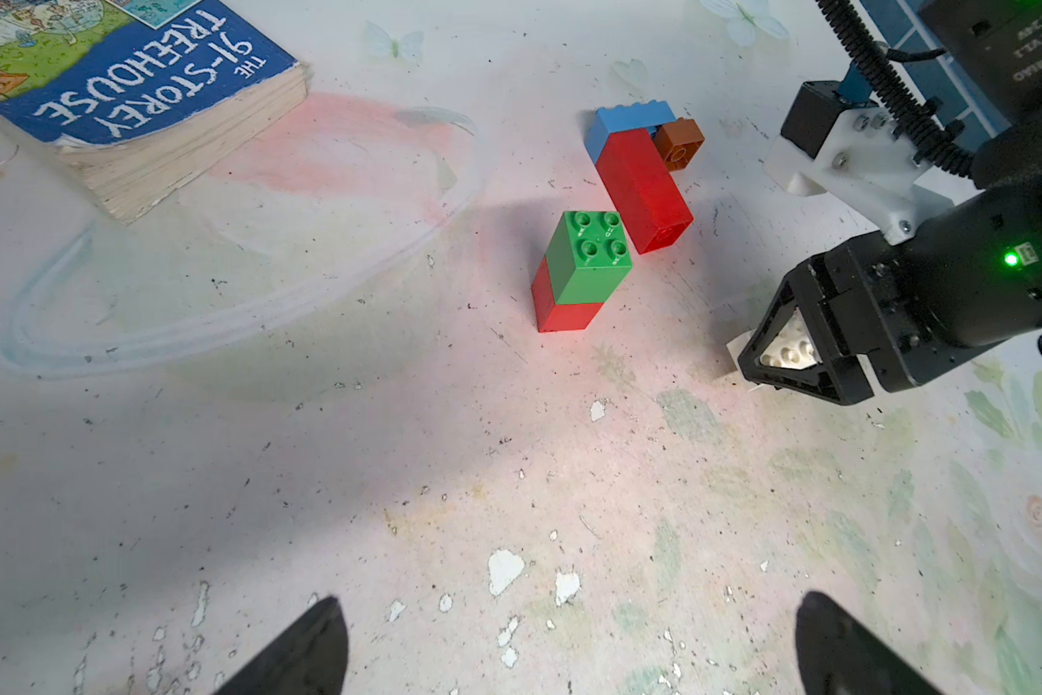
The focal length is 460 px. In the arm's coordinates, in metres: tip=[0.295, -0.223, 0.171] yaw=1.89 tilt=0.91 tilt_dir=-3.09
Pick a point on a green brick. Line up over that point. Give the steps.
Green brick: pixel (588, 253)
Where the gripper would land: (472, 570)
Error right in the picture ≈ 0.037 m
Error up in the picture ≈ 0.136 m
Picture right, in the arm's axes = (cos(yaw), sin(yaw)) = (cos(1.89), sin(1.89)) = (-0.314, 0.949)
Picture up, in the arm's axes = (-sin(yaw), cos(yaw)) = (-0.949, -0.314)
Move = error right × picture right + error up × picture up = 0.037 × (-0.314, 0.949) + 0.136 × (-0.949, -0.314) = (-0.141, -0.008) m
New position = tip + move = (0.295, -0.223) + (-0.141, -0.008) = (0.154, -0.231) m
Distance to move = √((-0.141)² + (-0.008)²) = 0.141 m
Lined up before moving (within 0.02 m)? 0.141 ≥ 0.02, so no
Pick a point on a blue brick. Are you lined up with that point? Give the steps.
Blue brick: pixel (647, 114)
Where the gripper would land: (472, 570)
Error right in the picture ≈ 0.102 m
Error up in the picture ≈ 0.287 m
Picture right, in the arm's axes = (cos(yaw), sin(yaw)) = (cos(1.89), sin(1.89)) = (-0.314, 0.949)
Picture up, in the arm's axes = (-sin(yaw), cos(yaw)) = (-0.949, -0.314)
Move = error right × picture right + error up × picture up = 0.102 × (-0.314, 0.949) + 0.287 × (-0.949, -0.314) = (-0.304, 0.007) m
New position = tip + move = (0.295, -0.223) + (-0.304, 0.007) = (-0.009, -0.216) m
Distance to move = √((-0.304)² + 0.007²) = 0.304 m
Lined up (within 0.02 m)? 0.304 ≥ 0.02, so no
